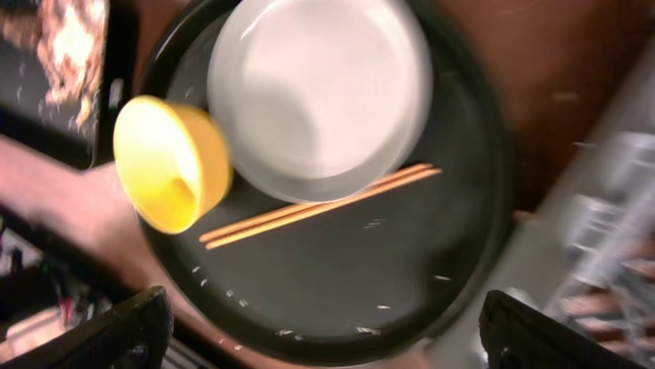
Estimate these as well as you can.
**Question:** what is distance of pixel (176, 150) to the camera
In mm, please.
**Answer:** The depth of pixel (176, 150) is 346 mm.

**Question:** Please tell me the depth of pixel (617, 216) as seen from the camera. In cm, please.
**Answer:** The distance between the lens and pixel (617, 216) is 17.2 cm.

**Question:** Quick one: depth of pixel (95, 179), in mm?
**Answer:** The distance between the lens and pixel (95, 179) is 397 mm.

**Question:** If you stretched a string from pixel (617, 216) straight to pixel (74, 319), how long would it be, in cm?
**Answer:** Pixel (617, 216) and pixel (74, 319) sit about 54.5 cm from each other.

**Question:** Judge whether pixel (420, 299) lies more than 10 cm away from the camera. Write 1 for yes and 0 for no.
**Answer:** 1

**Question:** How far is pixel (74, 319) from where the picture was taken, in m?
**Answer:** Pixel (74, 319) appears at a camera distance of 0.411 m.

